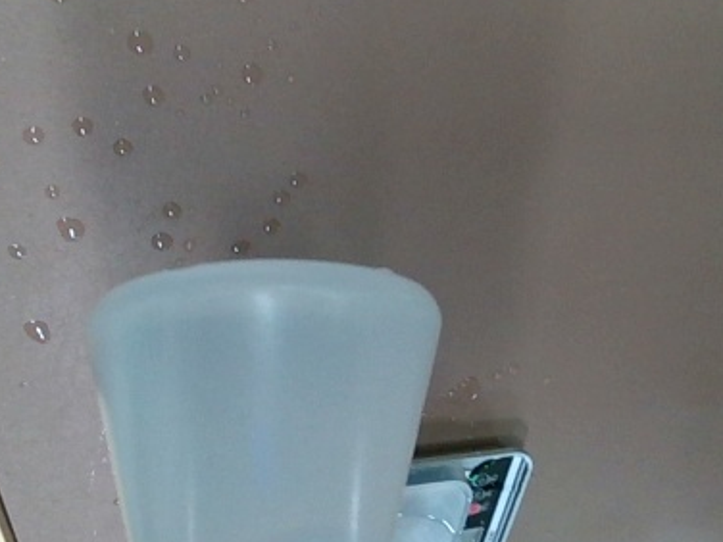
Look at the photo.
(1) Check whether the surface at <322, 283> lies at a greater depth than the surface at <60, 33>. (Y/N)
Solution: N.
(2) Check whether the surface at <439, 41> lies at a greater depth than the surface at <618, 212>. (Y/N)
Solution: N.
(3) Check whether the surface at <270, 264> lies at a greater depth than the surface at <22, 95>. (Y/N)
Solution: N.
